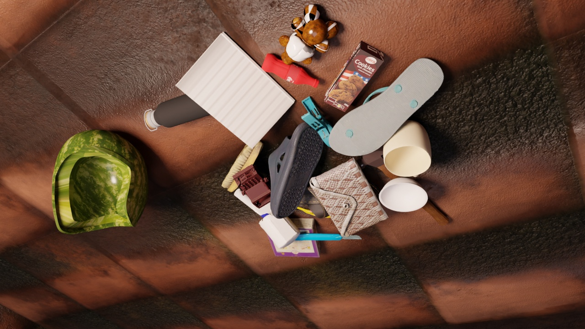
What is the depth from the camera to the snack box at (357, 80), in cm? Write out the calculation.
Edges: (374, 47), (334, 107)
True size parallel to the image plane ≈ 14.4 cm
Size in the image = sqrt((374 - 334)^2 + (107 - 47)^2) = 72 px
Focal length ≈ 420 px
Depth = focal length * true size / size in the image = 420 * 14.4 / 72 = 84.0 cm
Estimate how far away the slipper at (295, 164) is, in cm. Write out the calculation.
Edges: (311, 127), (271, 213)
True size parallel to the image plane ≈ 22.6 cm
Size in the image = sqrt((311 - 271)^2 + (213 - 127)^2) = 95 px
Depth = focal length * true size / size in the image = 420 * 22.6 / 95 = 99.9 cm
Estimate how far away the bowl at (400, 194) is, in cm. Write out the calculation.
Edges: (378, 195), (427, 195)
True size parallel to the image plane ≈ 11.7 cm
Size in the image = 427 - 378 = 49 px
Depth = focal length * true size / size in the image = 420 * 11.7 / 49 = 100.3 cm
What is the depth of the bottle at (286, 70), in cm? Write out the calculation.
Edges: (263, 60), (318, 83)
True size parallel to the image plane ≈ 12.1 cm
Size in the image = sqrt((318 - 263)^2 + (83 - 60)^2) = 60 px
Depth = focal length * true size / size in the image = 420 * 12.1 / 60 = 84.7 cm
